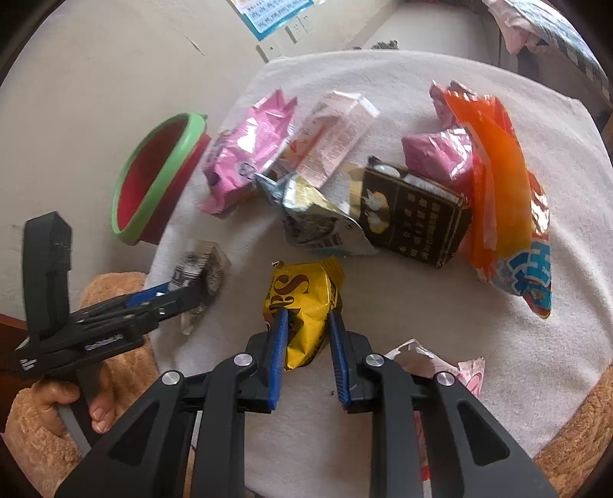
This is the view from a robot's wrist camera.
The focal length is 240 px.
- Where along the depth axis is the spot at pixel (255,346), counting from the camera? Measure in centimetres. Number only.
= 8.9
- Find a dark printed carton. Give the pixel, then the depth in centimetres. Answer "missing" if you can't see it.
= (418,215), 11.9cm
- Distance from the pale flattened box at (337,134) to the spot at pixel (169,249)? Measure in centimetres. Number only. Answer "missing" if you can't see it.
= 22.0
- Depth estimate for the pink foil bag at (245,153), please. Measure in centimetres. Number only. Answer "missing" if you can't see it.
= 16.1
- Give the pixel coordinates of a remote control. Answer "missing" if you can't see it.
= missing
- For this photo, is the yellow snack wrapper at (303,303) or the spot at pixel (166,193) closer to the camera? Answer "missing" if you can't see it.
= yellow snack wrapper at (303,303)
